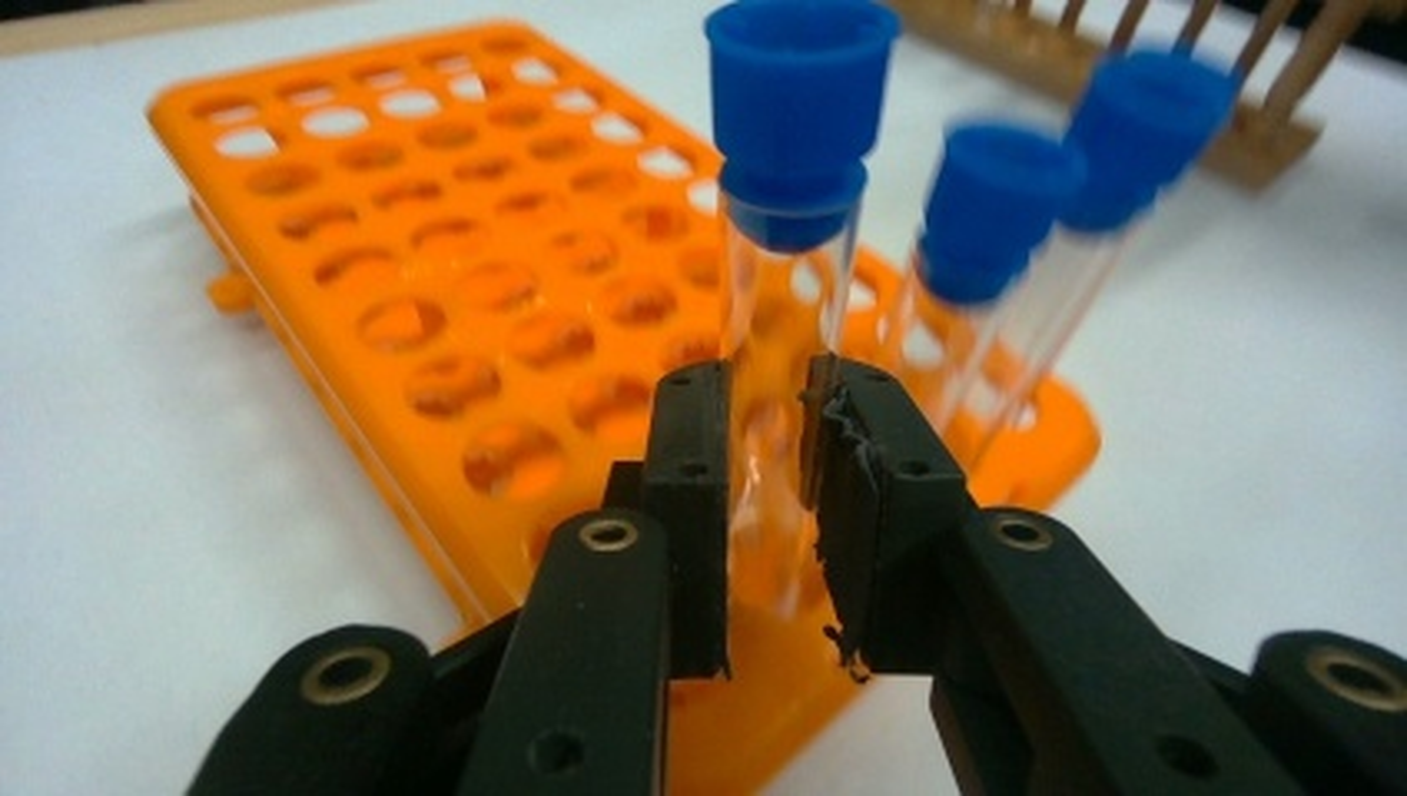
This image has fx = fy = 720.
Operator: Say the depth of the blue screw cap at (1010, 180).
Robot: 3 in
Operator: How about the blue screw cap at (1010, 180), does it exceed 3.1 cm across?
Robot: nope
